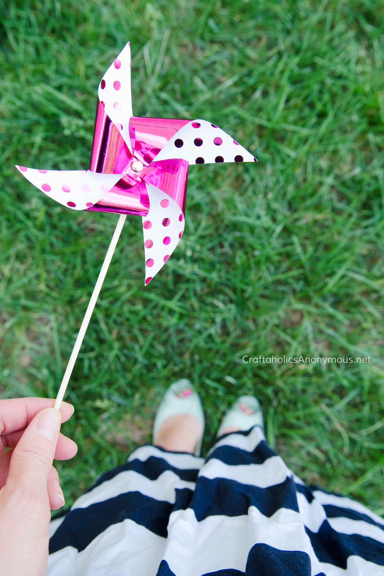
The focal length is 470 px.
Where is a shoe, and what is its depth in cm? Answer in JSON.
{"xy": [180, 405], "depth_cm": 84.0}
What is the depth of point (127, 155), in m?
0.563
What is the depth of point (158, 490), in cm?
61.9
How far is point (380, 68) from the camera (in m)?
0.876
